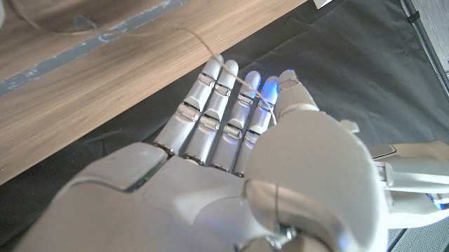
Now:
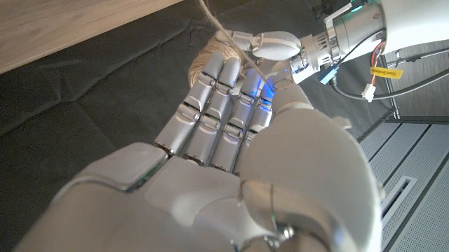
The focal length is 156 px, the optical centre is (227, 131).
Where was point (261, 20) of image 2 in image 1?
[294, 61]
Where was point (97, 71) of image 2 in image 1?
[136, 138]
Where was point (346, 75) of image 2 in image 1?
[400, 106]
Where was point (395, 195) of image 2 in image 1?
out of view
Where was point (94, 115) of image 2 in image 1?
hidden
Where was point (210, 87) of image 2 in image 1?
moved
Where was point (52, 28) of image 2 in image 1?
[98, 111]
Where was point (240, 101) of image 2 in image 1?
moved
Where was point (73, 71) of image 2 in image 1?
[114, 140]
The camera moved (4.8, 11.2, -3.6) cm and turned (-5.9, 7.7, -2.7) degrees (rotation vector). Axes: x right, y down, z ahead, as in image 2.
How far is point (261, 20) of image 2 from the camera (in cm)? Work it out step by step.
Same point in image 1: (294, 61)
Lens distortion: small, but non-square pixels can throw off triangulation
Depth ≈ 59.8 cm
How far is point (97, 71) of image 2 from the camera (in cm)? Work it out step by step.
Same point in image 1: (136, 138)
Lens distortion: small, but non-square pixels can throw off triangulation
Depth ≈ 42.7 cm
